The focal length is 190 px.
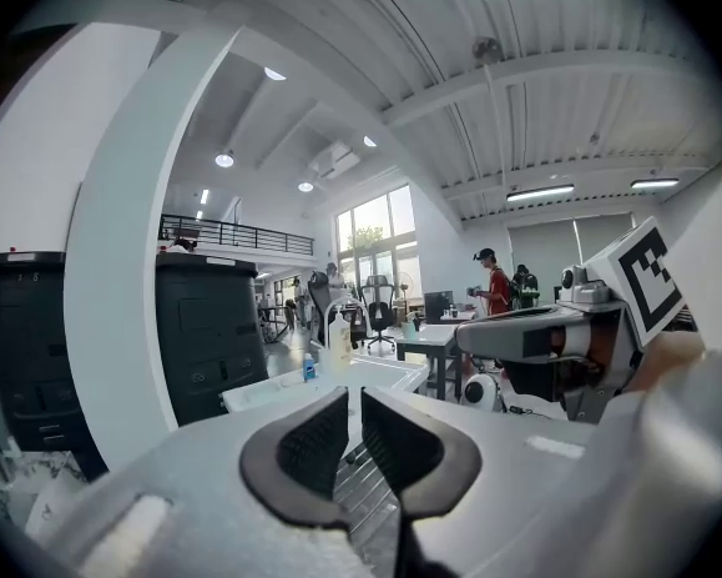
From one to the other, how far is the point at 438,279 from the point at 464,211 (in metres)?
1.78

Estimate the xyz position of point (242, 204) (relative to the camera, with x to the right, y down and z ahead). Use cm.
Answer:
(-354.4, -261.9, 485.4)

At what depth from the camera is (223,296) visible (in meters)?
0.70

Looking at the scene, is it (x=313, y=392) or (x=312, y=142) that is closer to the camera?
(x=313, y=392)

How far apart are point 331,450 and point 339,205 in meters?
7.14

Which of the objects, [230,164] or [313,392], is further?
[230,164]

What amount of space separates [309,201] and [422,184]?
5288 millimetres

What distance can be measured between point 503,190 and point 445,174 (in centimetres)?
95.8

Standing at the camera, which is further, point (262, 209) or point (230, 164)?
point (262, 209)

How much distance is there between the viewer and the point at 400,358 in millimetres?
1428

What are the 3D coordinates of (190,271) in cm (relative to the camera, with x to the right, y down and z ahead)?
(-65.8, -7.5, 57.0)

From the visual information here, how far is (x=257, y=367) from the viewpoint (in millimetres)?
806

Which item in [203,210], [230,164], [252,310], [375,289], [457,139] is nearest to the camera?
[252,310]

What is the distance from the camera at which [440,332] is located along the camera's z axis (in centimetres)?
152.7

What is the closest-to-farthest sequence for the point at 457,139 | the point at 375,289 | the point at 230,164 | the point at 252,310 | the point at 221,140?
the point at 252,310, the point at 457,139, the point at 375,289, the point at 221,140, the point at 230,164

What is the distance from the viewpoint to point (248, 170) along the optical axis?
467.9 centimetres

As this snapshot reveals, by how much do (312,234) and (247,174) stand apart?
305.7 cm

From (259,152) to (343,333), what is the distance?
581.1 cm

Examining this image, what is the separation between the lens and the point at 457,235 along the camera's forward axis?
14.824 ft

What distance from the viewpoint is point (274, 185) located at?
217.81 inches

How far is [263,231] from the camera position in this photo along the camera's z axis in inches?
214.91

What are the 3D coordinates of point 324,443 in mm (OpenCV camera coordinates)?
(-17, 74, 73)

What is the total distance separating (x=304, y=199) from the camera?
645.7 cm
